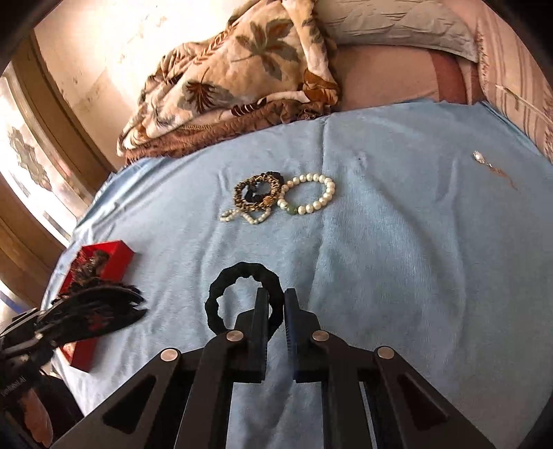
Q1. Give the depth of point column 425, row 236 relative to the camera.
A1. about 0.158 metres

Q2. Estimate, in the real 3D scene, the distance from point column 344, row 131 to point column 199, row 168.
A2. about 0.302 metres

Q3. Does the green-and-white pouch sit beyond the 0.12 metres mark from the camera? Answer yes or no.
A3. not visible

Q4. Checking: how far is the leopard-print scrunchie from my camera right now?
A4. about 0.287 metres

